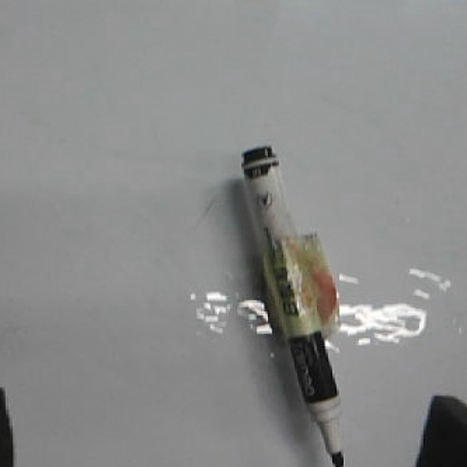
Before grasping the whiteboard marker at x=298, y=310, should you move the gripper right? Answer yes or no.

Yes

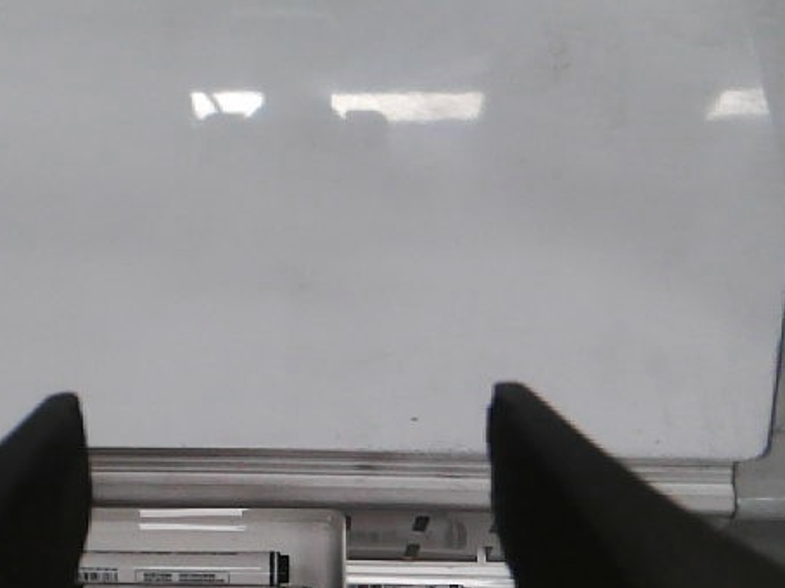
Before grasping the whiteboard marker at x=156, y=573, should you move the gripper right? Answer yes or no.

No

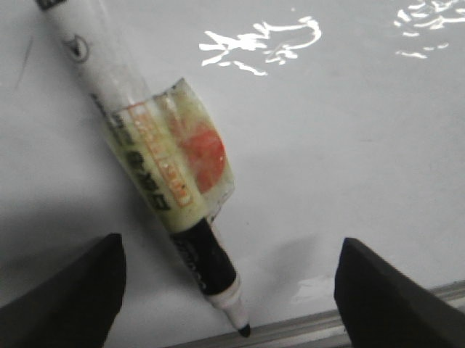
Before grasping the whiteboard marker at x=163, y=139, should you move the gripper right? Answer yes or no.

No

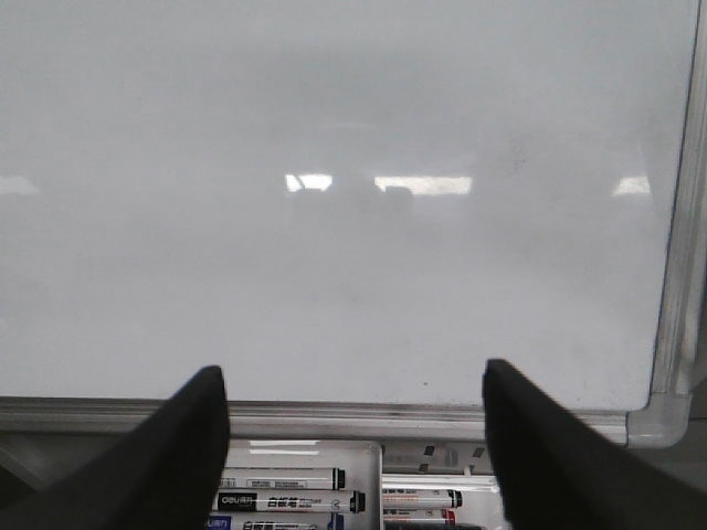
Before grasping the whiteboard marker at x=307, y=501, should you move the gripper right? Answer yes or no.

No

